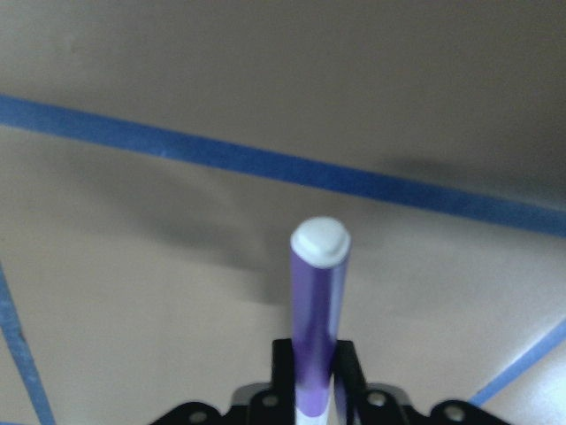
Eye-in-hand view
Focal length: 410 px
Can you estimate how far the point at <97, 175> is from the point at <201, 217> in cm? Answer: About 4 centimetres.
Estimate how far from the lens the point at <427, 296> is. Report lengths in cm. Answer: About 18 centimetres.
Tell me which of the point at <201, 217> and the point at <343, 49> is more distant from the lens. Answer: The point at <201, 217>.
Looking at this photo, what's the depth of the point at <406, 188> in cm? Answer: About 14 centimetres.
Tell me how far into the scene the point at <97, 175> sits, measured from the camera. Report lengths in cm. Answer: About 14 centimetres.
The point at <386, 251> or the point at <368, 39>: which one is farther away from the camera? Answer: The point at <386, 251>.
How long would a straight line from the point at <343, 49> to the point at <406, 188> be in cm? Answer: About 5 centimetres.
